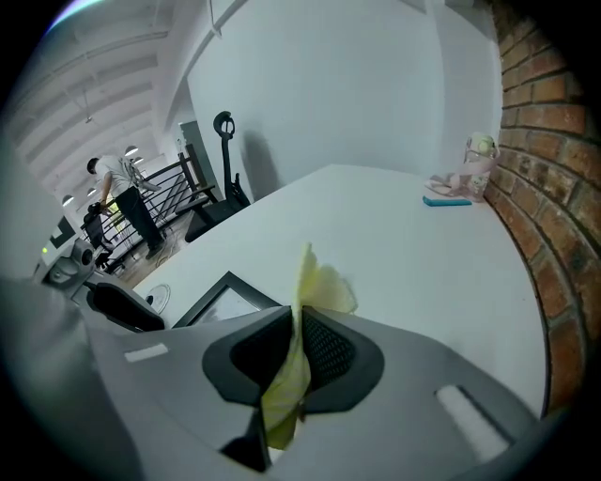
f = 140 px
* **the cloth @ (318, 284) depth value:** 0.117 m
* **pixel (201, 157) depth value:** 2.523 m
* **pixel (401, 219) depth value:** 0.216 m
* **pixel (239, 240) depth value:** 0.232 m
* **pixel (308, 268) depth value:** 0.120 m
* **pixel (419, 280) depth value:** 0.129 m
